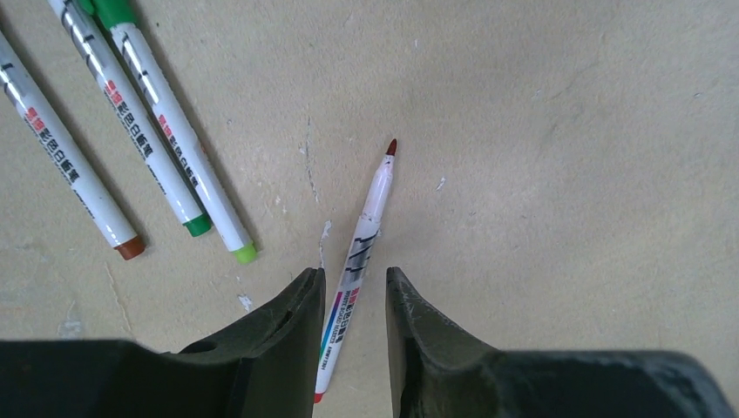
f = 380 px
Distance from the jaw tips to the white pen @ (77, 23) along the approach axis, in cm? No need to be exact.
It's 6 cm.
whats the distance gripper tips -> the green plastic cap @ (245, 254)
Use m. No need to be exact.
Looks like 0.05 m.
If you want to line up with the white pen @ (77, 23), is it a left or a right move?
Looks like left.
